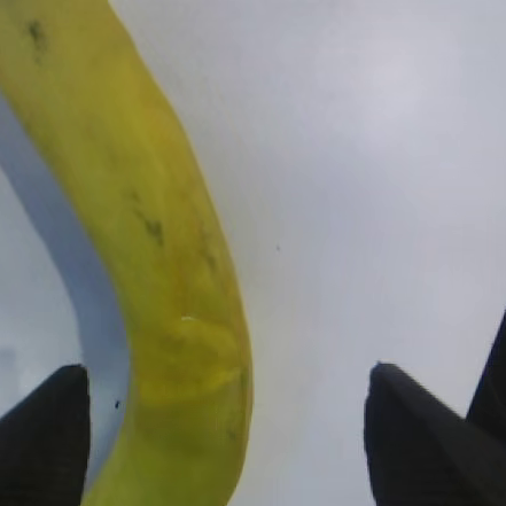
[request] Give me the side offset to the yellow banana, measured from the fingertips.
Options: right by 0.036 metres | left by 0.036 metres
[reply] left by 0.036 metres
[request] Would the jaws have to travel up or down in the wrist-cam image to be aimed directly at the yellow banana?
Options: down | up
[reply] up
